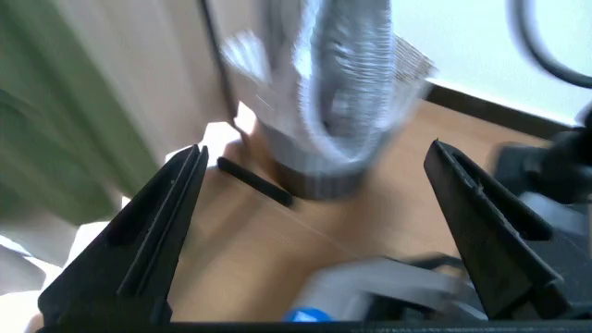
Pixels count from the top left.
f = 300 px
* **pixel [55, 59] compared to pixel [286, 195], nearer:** Pixel [55, 59]
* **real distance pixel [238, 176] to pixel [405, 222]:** 0.595 metres
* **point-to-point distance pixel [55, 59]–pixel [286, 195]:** 0.795 metres
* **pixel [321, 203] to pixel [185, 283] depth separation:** 0.169 metres
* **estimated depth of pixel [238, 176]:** 1.074 metres
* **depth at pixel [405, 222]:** 1.017 metres
